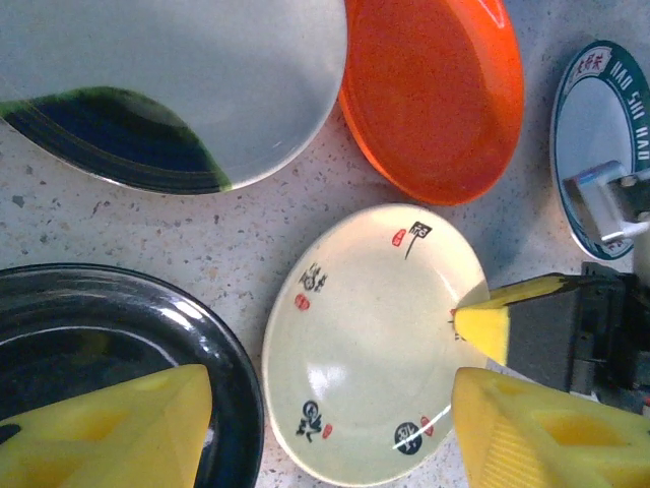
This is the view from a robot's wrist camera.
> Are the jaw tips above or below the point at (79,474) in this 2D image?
above
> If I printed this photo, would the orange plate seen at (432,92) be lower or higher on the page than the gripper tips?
higher
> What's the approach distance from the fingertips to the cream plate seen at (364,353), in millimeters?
106
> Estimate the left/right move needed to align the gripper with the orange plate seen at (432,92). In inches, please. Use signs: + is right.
2.4
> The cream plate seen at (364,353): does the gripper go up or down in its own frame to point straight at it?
down
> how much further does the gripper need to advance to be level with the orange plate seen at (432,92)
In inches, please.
7.5
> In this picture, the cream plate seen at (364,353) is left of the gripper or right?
right
